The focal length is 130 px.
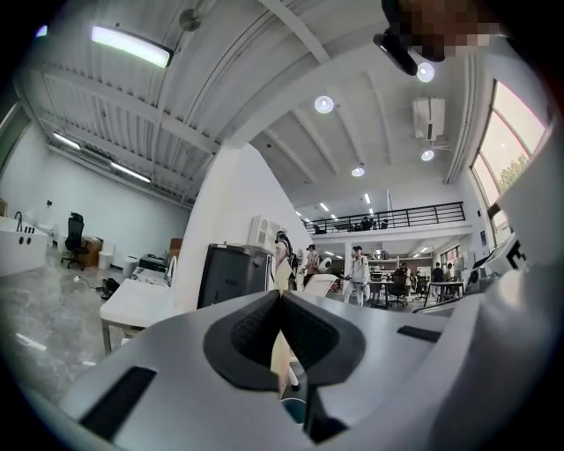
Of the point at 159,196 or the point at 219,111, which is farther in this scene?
the point at 159,196

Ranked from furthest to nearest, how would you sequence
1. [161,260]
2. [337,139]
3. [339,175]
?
[339,175], [337,139], [161,260]

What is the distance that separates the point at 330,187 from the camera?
664.9 centimetres

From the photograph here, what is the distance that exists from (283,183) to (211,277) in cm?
731.8

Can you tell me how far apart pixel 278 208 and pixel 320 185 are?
4.504 meters

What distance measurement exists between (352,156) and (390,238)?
157.75 inches

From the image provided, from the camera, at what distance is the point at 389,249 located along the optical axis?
187.00 inches

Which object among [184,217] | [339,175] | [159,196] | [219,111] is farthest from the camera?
[339,175]

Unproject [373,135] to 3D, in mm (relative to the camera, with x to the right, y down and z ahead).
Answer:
(3661, -3532, 3947)

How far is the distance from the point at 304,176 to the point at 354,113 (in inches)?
161.85

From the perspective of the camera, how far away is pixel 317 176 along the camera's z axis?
699.8 centimetres

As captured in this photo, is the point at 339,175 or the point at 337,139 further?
the point at 339,175

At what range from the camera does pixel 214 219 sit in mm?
1384

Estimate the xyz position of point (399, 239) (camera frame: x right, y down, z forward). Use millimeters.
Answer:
(4863, 546, 4280)

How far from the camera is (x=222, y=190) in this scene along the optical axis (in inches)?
58.22

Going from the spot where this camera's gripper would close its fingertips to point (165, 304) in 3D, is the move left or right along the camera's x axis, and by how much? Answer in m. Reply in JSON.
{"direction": "left", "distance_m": 0.816}

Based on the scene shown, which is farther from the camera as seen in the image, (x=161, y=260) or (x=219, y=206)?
(x=161, y=260)

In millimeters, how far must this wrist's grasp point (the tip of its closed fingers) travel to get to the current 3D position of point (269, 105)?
1582

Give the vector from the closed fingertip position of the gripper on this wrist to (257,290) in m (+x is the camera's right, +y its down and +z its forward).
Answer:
(-0.209, 0.558, 1.067)

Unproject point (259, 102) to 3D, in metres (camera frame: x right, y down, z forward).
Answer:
(-0.214, -1.353, 1.142)

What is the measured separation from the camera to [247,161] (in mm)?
2879

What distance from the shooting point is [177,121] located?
4.563 ft

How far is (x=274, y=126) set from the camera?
14.931 feet

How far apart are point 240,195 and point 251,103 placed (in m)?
1.715

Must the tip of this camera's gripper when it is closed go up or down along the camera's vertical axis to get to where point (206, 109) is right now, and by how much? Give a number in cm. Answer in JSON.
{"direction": "up", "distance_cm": 159.8}

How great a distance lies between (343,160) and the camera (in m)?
5.691

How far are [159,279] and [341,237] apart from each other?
649.1 cm
